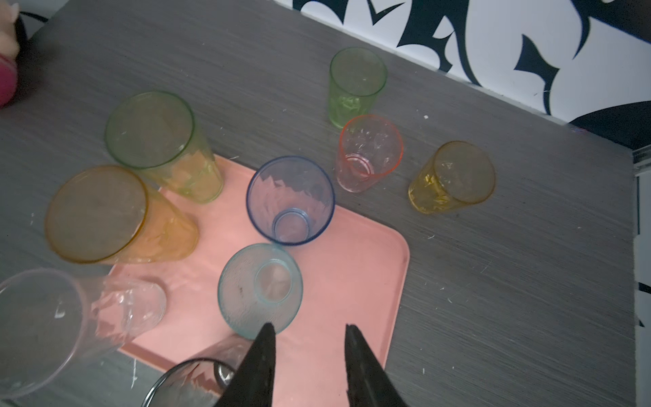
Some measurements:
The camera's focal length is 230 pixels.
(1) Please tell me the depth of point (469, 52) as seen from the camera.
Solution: 17.3 in.
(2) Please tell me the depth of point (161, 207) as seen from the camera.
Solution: 8.9 in.
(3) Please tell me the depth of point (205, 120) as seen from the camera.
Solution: 15.3 in.
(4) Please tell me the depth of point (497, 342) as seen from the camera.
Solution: 12.8 in.
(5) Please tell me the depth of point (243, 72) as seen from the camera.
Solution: 16.6 in.
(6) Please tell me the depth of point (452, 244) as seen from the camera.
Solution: 14.2 in.
